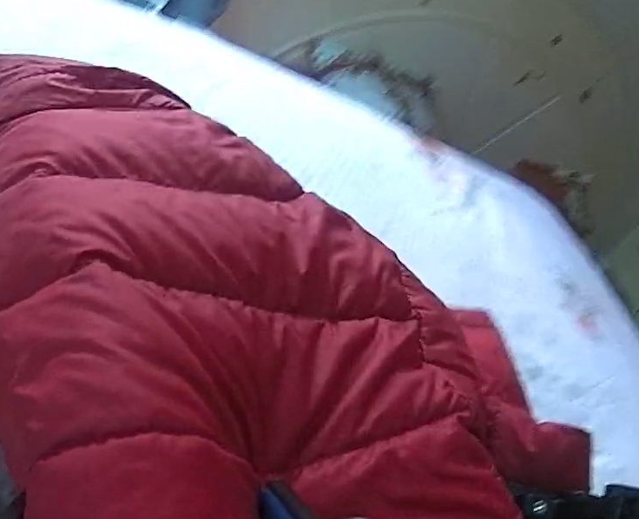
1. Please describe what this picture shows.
The picture shows a red quilted garment lying on a white surface with faint reddish markings, with a patterned, beige-brown area in the background.
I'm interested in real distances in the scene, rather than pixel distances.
2. How long would a straight line from the spot at (352, 131) to the spot at (16, 331) be?
I get 55.1 cm.
3. Distance of the spot at pixel (437, 34) from the lens?
Somewhere near 167.6 cm.
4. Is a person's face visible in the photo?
No, a person's face is not visible.
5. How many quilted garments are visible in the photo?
One quilted garment
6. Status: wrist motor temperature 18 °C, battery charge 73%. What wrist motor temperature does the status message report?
The reported wrist motor temperature is 18 °C.
7. What's the distance to the spot at (507, 75) from the camera position?
Somewhere near 185.1 cm.
8. Could you check if the spot at (234, 184) is closer to the camera than 9 cm? True or false?
False
